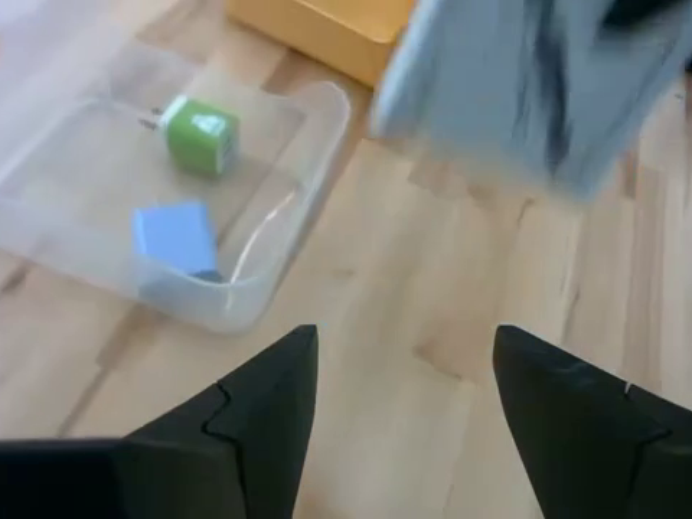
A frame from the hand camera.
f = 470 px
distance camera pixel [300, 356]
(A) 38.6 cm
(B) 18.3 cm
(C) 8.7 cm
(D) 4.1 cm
C
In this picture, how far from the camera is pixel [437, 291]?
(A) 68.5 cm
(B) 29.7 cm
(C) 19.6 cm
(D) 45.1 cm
B
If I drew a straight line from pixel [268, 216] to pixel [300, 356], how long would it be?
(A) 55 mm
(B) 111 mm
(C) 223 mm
C
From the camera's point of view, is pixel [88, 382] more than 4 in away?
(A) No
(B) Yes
B
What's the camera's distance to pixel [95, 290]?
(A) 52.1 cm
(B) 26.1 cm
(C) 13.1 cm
B
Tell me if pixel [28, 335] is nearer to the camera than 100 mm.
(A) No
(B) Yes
A
